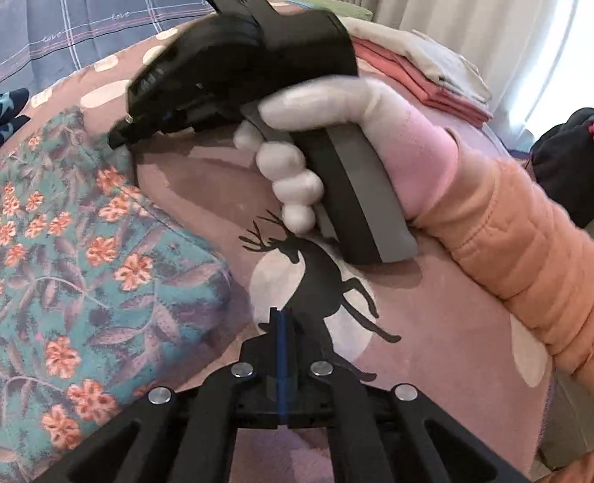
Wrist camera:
the spot at (215, 171) vs the pink bedspread at (438, 379) farther ... the spot at (215, 171)
the spot at (358, 236) z distance from camera ... 0.127 m
relative depth the spot at (212, 131) wrt the spot at (270, 388) ... 0.110 m
the spot at (270, 99) distance from lens ... 0.110 m
